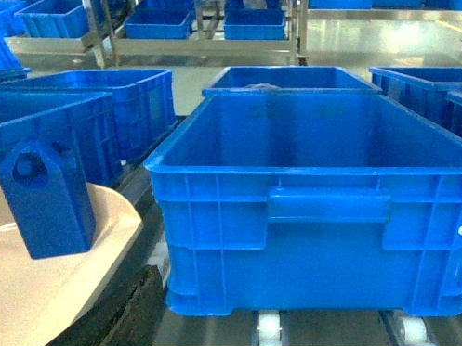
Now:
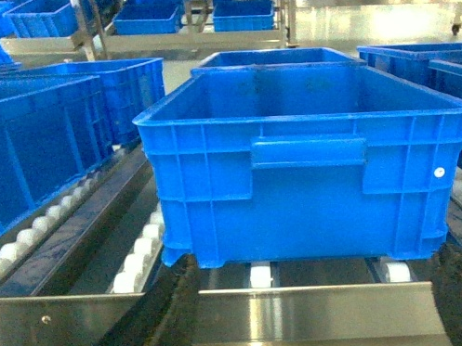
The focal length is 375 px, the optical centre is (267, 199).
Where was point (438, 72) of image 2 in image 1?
[455, 105]
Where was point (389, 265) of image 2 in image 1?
[404, 320]
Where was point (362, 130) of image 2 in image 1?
[385, 186]
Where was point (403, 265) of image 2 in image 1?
[420, 322]
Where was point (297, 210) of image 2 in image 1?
[311, 262]
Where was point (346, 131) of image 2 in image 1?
[368, 186]
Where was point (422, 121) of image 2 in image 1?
[449, 180]
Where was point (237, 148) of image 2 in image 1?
[253, 199]
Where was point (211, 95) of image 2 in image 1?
[222, 116]
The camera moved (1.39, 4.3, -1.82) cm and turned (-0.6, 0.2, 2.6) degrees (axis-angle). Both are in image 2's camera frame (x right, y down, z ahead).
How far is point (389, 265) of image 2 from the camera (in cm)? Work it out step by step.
Match in image 1: (404, 320)
Lens distortion: small
Corrected for the turn = (404, 320) rotated by (0.6, -0.2, -2.6) degrees = (407, 309)
Parallax in y = 309 − 265 = 44 px
Pixels from centre = 309 − 199 = 110 px
Depth = (focal length × move down − pixels from centre × move ahead) / parallax = (375 × 4.3 − 110 × (-1.82)) / 44 = (1612.5 − (-200.2)) / 44 = 1812.7 / 44 = 41.2 cm
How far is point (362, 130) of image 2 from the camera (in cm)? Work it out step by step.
Match in image 1: (385, 186)
Lens distortion: small
Corrected for the turn = (385, 186) rotated by (0.6, -0.2, -2.6) degrees = (383, 177)
Parallax in y = 177 − 130 = 47 px
Pixels from centre = 177 − 199 = -22 px
Depth = (focal length × move down − pixels from centre × move ahead) / parallax = (375 × 4.3 − (-22) × (-1.82)) / 47 = (1612.5 − 40.04) / 47 = 1572.46 / 47 = 33.5 cm
